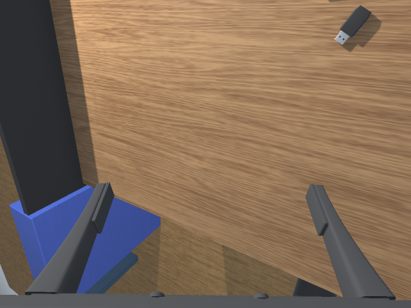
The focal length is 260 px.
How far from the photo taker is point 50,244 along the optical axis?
1.162 m

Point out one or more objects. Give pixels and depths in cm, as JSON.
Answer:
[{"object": "plug", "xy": [353, 24], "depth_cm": 30.7}]

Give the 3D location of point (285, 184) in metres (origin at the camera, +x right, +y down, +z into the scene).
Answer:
(0.132, 0.049, 0.438)

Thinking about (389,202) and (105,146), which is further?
(105,146)

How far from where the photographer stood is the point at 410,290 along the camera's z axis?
39.7 cm

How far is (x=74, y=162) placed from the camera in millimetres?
721

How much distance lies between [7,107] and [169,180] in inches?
14.49

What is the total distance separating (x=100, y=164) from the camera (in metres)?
0.686

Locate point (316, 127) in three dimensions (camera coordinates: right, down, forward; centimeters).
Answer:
(16.0, -3.9, 38.0)

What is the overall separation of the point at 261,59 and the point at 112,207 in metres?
1.276

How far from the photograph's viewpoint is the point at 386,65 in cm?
31.4

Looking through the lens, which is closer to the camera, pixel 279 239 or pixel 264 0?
pixel 264 0

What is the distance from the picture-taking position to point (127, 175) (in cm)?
64.6

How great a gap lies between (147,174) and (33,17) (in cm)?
40.4

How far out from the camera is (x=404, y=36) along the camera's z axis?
29.6 centimetres

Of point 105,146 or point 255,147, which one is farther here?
point 105,146

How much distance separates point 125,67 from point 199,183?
0.899ft

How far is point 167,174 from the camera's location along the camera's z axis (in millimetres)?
573
